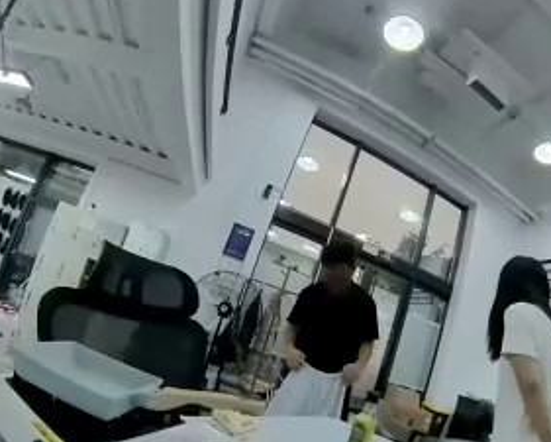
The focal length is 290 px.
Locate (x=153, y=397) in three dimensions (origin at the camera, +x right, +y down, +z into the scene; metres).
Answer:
(-0.172, 0.224, 0.342)

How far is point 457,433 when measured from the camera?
10.314ft

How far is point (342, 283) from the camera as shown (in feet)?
5.051

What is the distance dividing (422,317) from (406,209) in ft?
6.258

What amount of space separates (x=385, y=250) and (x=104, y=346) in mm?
4412

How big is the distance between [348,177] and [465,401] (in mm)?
4097

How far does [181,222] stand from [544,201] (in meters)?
6.641

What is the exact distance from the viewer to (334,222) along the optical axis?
4437mm

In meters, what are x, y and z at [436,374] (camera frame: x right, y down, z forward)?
(2.614, 2.423, 3.907)

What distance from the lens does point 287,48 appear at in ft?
14.707

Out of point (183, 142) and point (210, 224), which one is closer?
point (183, 142)

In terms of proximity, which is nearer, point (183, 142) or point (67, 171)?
point (183, 142)

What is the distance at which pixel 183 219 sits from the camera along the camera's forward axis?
3.706 m

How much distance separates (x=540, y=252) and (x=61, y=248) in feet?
24.192

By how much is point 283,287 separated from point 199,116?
219.1cm

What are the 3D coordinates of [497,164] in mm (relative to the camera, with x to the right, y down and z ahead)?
(4097, -1314, 4818)

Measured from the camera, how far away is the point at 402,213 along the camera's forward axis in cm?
483.5

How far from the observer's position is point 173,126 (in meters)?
2.712

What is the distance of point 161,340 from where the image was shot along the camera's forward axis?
0.784m

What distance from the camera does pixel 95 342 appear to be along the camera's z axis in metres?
0.623

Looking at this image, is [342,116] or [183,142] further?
[342,116]
